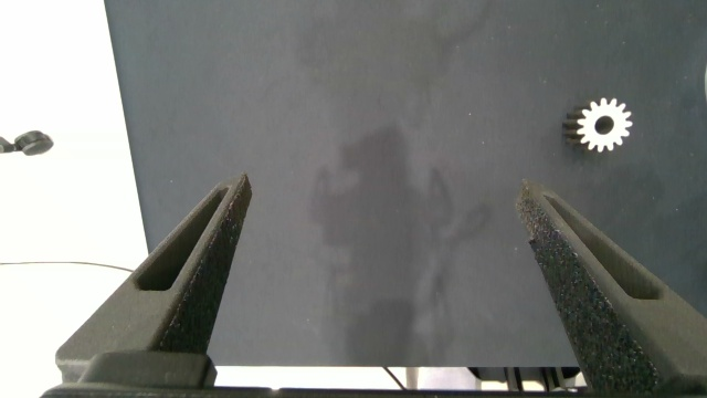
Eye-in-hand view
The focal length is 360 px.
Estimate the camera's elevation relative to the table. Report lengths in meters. 0.330 m.
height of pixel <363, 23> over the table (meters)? 0.000 m.
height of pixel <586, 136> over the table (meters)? 0.025 m.
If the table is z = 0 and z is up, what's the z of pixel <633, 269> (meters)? 0.246 m.
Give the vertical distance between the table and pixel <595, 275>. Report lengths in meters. 0.249 m.
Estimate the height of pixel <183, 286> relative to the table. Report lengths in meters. 0.262 m.
